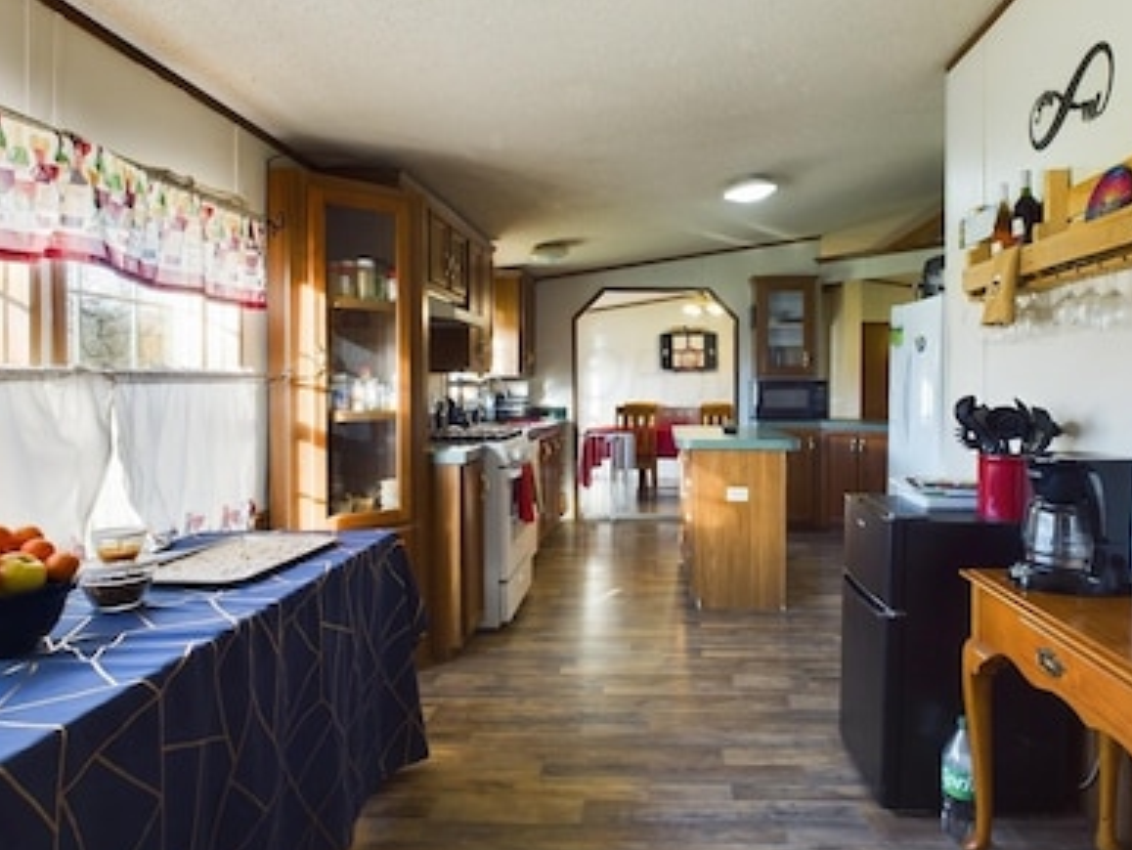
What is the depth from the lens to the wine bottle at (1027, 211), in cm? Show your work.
Edge pixels: (1030, 171), (1024, 243)
Actual size across the view ≈ 21.8 cm
Size in pixels = sqrt((1030 - 1024)^2 + (243 - 171)^2) = 72 px
Focal length ≈ 740 px
Depth = focal length * actual size / size in pixels = 740 * 21.8 / 72 = 224.1 cm
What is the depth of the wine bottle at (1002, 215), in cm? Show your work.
Edge pixels: (1001, 182), (1005, 247)
Actual size across the view ≈ 20.7 cm
Size in pixels = sqrt((1005 - 1001)^2 + (247 - 182)^2) = 65 px
Depth = focal length * actual size / size in pixels = 740 * 20.7 / 65 = 235.7 cm
